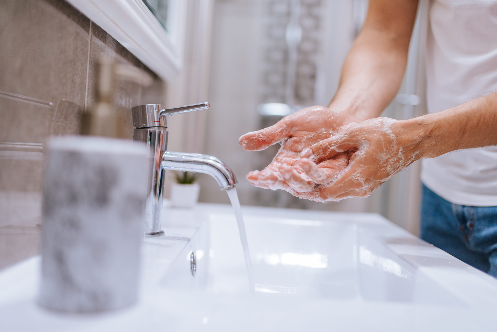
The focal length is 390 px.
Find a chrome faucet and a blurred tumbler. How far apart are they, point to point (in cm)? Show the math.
Chrome faucet: pixel (170, 159), depth ~ 46.3 cm
Blurred tumbler: pixel (92, 222), depth ~ 25.8 cm
Offset across the image ~ 4.7 cm
Depth offset = 46.3 - 25.8 = 20.5 cm
Straight-line distance = sqrt(offset across the image**2 + depth offset**2) = sqrt(4.7**2 + 20.5**2) = 21.0 cm
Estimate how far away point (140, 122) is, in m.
0.463
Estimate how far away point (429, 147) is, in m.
0.444
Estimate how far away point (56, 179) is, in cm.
25.9
